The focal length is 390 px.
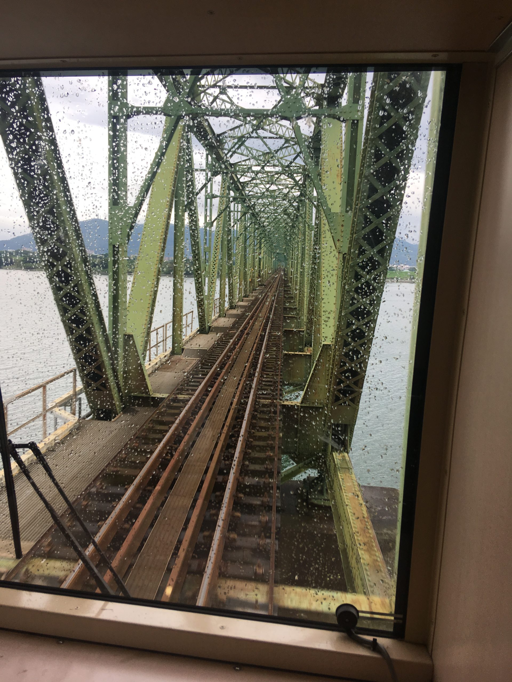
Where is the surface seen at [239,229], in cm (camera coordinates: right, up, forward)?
(-110, 750, 2614)

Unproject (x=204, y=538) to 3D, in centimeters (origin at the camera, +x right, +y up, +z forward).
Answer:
(-47, -180, 355)

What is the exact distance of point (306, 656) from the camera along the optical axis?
48.2 inches

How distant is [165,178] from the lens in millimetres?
5527

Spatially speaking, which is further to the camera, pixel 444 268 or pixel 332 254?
pixel 332 254

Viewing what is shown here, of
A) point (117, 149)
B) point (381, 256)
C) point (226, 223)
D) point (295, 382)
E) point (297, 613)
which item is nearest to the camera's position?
point (297, 613)

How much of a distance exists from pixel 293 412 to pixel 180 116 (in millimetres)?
4743

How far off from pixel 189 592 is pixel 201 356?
7265 millimetres

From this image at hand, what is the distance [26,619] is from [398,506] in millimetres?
1342

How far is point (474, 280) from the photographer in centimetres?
108

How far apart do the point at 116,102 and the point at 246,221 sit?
87.5 feet

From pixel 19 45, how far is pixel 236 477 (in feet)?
13.8

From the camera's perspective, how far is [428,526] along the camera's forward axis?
4.11ft

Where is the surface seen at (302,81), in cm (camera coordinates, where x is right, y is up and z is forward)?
(59, 335, 504)

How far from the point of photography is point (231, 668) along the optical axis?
1243 millimetres

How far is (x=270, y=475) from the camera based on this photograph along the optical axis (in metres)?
4.77

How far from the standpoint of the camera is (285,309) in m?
23.7

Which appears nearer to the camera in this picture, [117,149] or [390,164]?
[390,164]

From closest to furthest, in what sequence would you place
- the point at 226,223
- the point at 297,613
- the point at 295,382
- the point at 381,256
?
1. the point at 297,613
2. the point at 381,256
3. the point at 295,382
4. the point at 226,223

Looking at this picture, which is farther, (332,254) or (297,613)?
(332,254)

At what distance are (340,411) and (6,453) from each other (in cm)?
296

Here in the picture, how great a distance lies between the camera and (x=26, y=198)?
2812 mm

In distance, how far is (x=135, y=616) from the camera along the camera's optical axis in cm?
131
